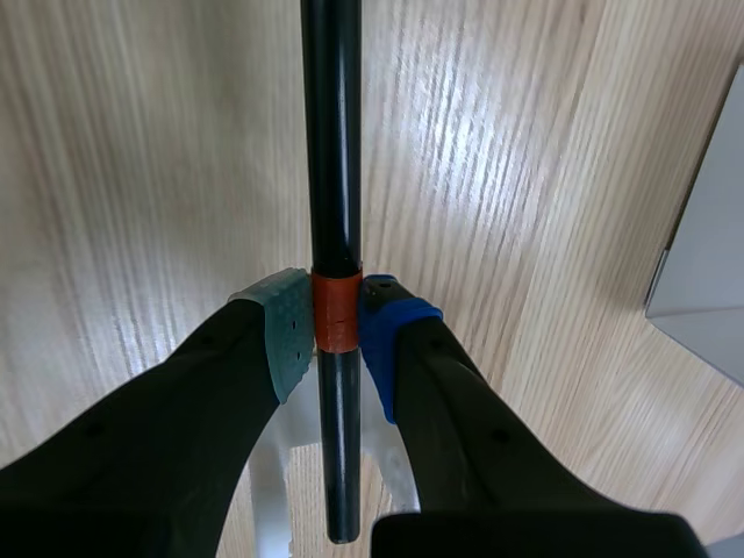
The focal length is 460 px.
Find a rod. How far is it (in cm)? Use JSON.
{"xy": [331, 152], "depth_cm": 9.1}
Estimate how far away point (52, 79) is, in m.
0.109
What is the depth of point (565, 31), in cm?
13.9
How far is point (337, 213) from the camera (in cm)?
9.6
